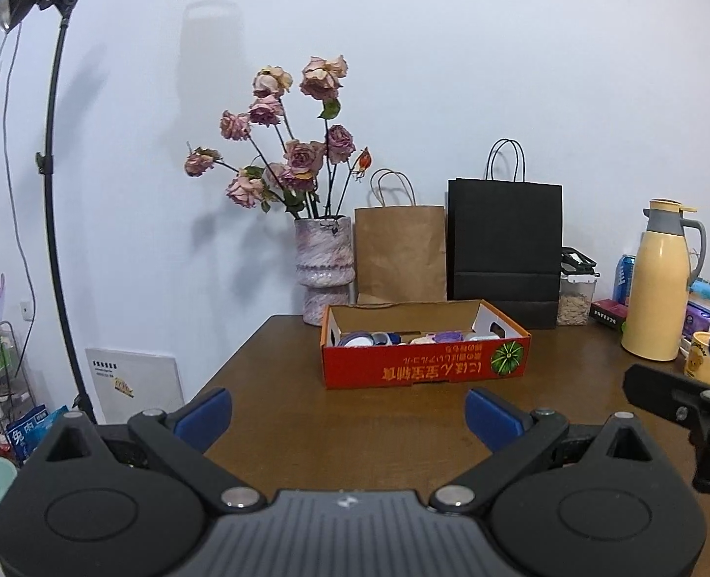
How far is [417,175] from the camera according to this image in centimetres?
84.5

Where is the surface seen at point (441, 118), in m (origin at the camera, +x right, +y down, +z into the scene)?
(0.210, -0.412, 0.806)

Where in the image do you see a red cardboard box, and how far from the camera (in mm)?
(425, 368), 539 mm

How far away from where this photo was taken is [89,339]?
105.8 centimetres

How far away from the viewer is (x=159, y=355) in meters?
1.033

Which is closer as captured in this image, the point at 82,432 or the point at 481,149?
the point at 82,432

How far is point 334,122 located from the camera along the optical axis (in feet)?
2.730

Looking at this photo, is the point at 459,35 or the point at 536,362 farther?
the point at 459,35

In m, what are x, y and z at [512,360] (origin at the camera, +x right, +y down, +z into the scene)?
(0.255, 0.115, 0.545)

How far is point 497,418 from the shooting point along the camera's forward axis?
111 mm

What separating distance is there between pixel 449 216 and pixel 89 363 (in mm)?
1298

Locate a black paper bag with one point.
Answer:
(506,245)

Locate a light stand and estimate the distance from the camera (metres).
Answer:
[50,207], 0.591 metres

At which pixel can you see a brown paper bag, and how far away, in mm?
(400, 255), 824 mm

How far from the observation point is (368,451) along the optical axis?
39.9 centimetres

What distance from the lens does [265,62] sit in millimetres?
808

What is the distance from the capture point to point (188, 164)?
70.1cm

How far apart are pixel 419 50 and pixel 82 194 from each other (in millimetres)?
1109

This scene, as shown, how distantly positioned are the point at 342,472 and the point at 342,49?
906mm

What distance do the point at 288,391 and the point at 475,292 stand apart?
46.0 centimetres

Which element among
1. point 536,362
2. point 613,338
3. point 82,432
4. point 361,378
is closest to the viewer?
point 82,432
